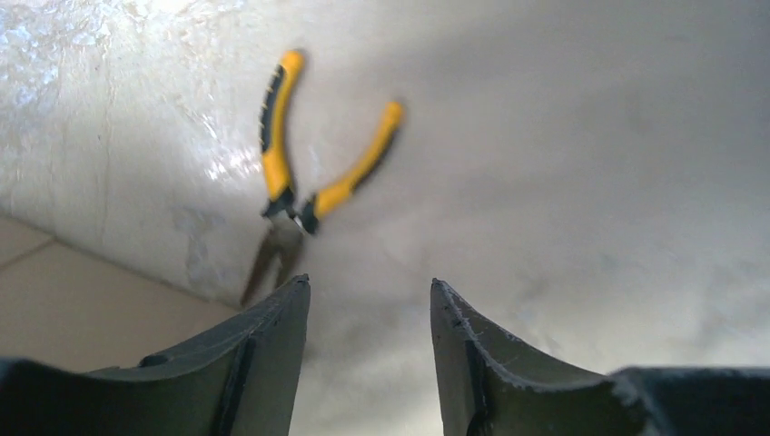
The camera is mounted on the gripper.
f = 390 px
side shift to align with the yellow-handled pliers	left: 2.0 inches
the yellow-handled pliers forward distance from tips along the gripper's pointing direction	3.3 inches
